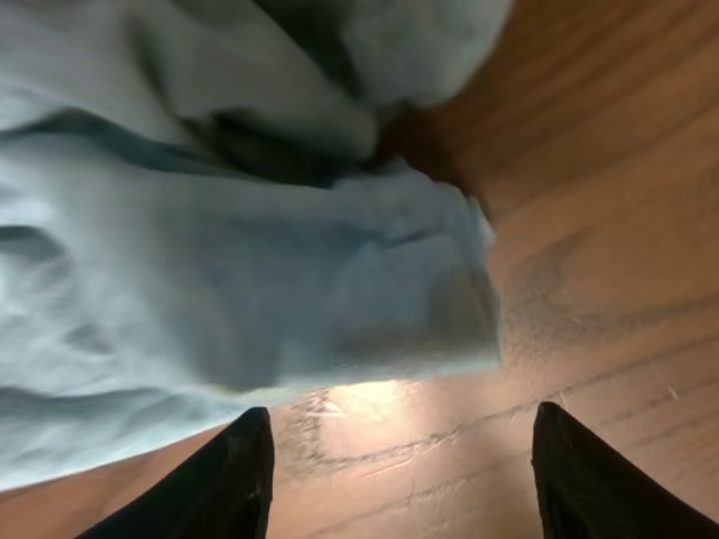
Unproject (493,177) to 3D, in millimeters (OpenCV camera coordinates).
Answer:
(40, -27, 140)

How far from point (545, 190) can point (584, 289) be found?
0.036 m

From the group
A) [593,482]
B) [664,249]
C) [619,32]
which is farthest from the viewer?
[664,249]

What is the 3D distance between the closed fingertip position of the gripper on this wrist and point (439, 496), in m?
0.103

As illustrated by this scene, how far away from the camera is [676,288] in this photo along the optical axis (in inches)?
5.97

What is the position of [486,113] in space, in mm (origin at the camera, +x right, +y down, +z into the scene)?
(36, -44, 134)

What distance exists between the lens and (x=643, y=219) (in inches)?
5.66

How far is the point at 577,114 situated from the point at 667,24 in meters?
0.033

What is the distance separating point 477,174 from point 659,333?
0.086 metres

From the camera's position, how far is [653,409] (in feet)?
0.552

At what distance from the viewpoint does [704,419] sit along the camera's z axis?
0.557ft

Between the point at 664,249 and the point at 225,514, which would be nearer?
the point at 225,514

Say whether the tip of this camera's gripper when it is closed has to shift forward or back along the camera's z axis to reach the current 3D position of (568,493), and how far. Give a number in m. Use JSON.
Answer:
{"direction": "back", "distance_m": 0.020}

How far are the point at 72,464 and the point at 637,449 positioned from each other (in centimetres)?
19.6

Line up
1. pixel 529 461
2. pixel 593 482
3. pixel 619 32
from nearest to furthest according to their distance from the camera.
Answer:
1. pixel 593 482
2. pixel 619 32
3. pixel 529 461

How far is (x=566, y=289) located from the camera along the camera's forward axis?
0.152m

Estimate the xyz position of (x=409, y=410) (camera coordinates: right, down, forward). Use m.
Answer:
(0.018, 0.049, 0.168)

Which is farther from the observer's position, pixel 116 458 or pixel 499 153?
pixel 116 458

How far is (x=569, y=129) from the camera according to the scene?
135 mm

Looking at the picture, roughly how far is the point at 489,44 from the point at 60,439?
0.173 meters

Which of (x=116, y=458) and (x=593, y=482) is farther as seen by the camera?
(x=116, y=458)

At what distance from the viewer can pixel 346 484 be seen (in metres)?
0.179

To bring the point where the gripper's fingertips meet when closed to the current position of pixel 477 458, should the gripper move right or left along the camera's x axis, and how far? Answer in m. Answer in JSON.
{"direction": "right", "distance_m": 0.035}

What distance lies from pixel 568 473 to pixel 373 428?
10.3 cm

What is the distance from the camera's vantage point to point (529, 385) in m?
0.164

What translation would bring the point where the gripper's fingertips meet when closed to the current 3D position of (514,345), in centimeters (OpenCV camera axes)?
(4.4, -0.9, 6.4)

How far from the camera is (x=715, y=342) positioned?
0.159 metres
